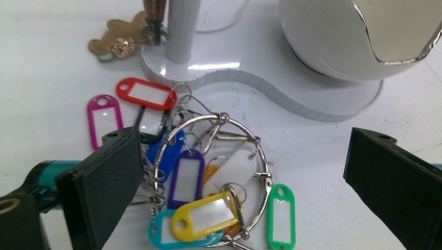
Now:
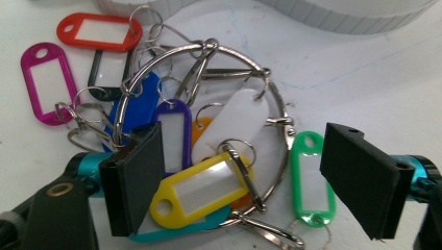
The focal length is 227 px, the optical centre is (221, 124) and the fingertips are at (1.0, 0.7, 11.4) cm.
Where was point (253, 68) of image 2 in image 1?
[249, 135]
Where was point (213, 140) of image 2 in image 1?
[218, 182]
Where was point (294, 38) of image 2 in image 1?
[277, 117]
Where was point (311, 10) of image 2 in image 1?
[289, 102]
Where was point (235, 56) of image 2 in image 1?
[238, 126]
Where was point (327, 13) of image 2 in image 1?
[300, 105]
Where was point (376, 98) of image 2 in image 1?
[328, 166]
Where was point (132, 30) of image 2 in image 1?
[171, 98]
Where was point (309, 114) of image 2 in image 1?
[282, 171]
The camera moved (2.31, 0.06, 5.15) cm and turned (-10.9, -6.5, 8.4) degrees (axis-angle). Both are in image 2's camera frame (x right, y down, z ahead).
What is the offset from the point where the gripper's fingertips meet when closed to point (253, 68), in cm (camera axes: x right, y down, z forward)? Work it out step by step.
Match in image 1: (249, 135)
Lens distortion: small
With the camera's turn undone = (249, 135) rotated by (10.9, 6.5, -8.4) degrees = (274, 85)
Disparity in x = 274 - 253 = 21 px
Pixels from centre = 274 - 221 = 53 px
Depth = (focal length · move right - pixels from centre · move ahead) / disparity = (227 · 2.31 - 53 · 5.15) / 21 = (524.37 - 272.95) / 21 = 251.42 / 21 = 12.0 cm
Right of the camera = (x - centre x) · depth / focal length = (253 - 221) · 12.0 / 227 = 1.7 cm
Down from the camera = (y - centre y) · depth / focal length = (68 - 124) · 12.0 / 227 = -3.0 cm
Offset = (right, down, depth) - fingertips = (1.7, -3.0, 12.0) - (1.0, 0.7, 11.4) = (0.7, -3.7, 0.6) cm
Would the fingertips close on that exact spot? no
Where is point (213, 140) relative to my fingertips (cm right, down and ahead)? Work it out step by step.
Match in image 1: (218, 182)
Lens distortion: small
With the camera's turn undone = (218, 182) rotated by (10.9, 6.5, -8.4) degrees = (249, 136)
Disparity in x = 249 - 213 = 36 px
Pixels from centre = 249 - 221 = 28 px
Depth = (focal length · move right - pixels from centre · move ahead) / disparity = (227 · 2.31 - 28 · 5.15) / 36 = (524.37 - 144.2) / 36 = 380.17 / 36 = 10.6 cm
Right of the camera = (x - centre x) · depth / focal length = (213 - 221) · 10.6 / 227 = -0.4 cm
Down from the camera = (y - centre y) · depth / focal length = (140 - 124) · 10.6 / 227 = 0.7 cm
Offset = (right, down, depth) - fingertips = (-0.4, 0.7, 10.6) - (1.0, 0.7, 11.4) = (-1.4, 0.0, -0.8) cm
Would the fingertips close on that exact spot? yes
